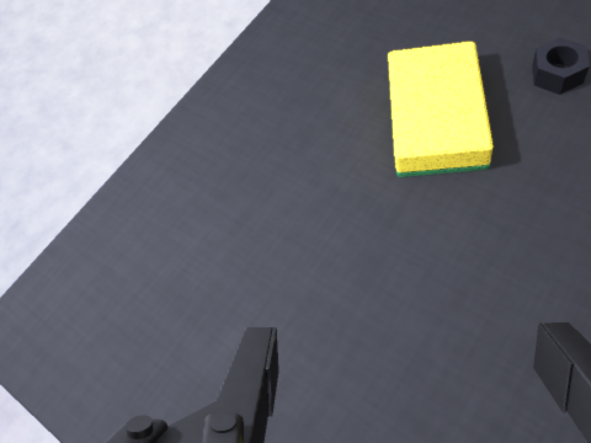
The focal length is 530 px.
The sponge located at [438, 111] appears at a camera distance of 16.2 inches.
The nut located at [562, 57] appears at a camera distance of 17.2 inches.
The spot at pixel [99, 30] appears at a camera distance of 70.5 inches.
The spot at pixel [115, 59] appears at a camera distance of 67.0 inches.
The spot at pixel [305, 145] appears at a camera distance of 18.2 inches.
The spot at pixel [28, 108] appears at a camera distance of 66.1 inches.
